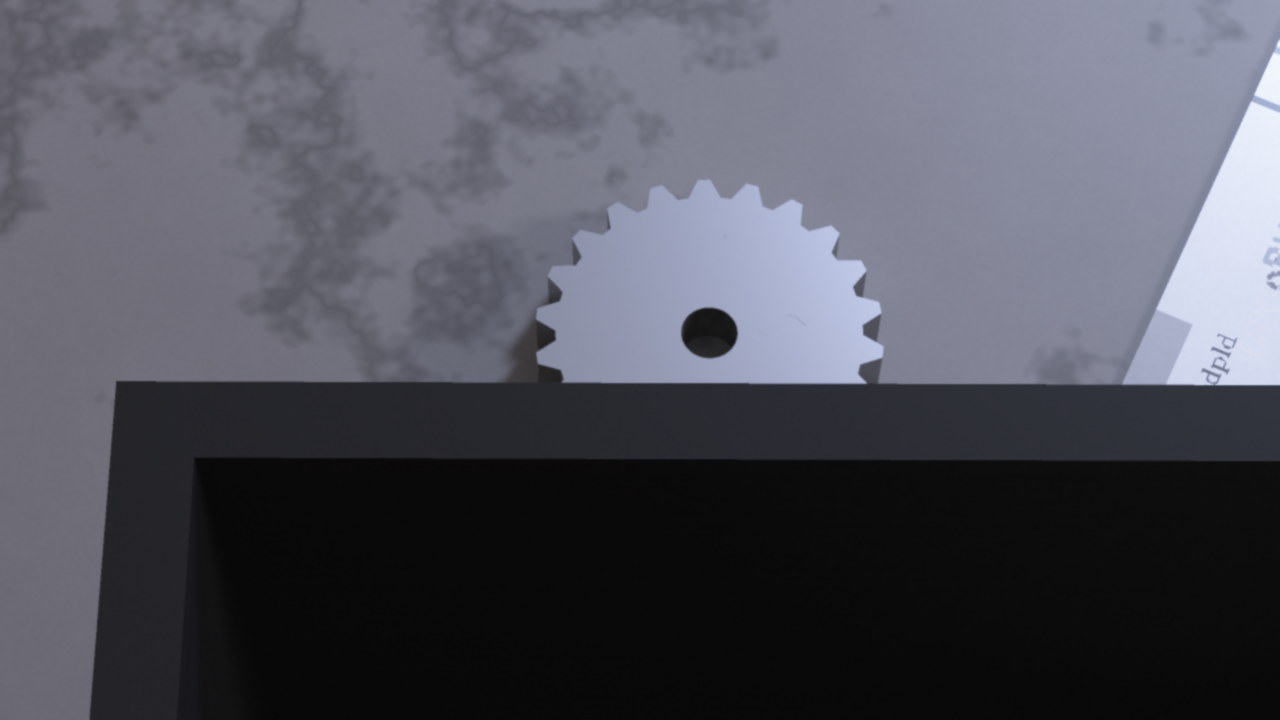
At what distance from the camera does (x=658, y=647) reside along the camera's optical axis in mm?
398

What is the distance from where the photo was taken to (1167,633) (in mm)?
393

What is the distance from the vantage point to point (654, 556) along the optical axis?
0.37 m

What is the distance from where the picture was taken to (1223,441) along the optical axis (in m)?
0.35

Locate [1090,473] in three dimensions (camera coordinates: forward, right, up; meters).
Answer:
(0.349, 0.049, -0.012)

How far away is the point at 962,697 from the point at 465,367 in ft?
0.35

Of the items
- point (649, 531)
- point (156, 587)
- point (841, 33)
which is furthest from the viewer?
point (841, 33)

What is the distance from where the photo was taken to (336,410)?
34.8cm

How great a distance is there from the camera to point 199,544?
350 mm

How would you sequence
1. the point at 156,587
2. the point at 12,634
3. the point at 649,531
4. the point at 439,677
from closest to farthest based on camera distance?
the point at 156,587, the point at 649,531, the point at 439,677, the point at 12,634

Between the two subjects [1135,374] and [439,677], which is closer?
[439,677]

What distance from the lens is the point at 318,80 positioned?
0.50 metres

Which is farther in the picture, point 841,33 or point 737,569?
point 841,33

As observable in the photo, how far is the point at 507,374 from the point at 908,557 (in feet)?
0.41

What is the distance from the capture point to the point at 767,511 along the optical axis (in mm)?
358

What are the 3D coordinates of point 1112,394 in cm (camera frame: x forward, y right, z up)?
(34.9, 5.1, -0.4)

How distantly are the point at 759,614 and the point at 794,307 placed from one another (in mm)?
97

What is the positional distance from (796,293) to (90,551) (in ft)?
0.36

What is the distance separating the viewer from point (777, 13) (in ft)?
1.67

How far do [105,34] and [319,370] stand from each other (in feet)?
0.23

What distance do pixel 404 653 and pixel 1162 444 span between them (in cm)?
10.5

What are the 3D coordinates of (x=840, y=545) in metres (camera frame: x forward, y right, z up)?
(0.367, 0.023, -0.021)
